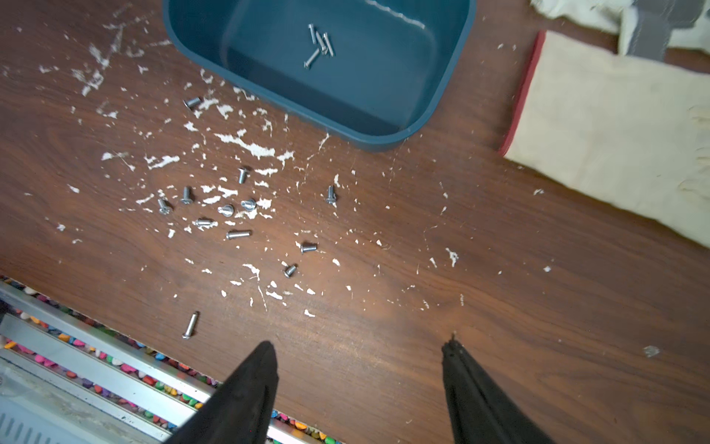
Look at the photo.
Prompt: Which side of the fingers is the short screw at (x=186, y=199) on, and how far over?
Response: 0.178 m to the left

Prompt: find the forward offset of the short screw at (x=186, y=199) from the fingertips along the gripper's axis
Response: ~0.172 m

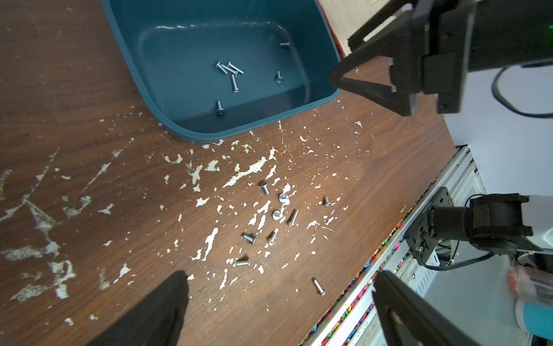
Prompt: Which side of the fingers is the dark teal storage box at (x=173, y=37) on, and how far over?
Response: 0.125 m to the left

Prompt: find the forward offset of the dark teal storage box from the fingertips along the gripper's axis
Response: ~0.211 m

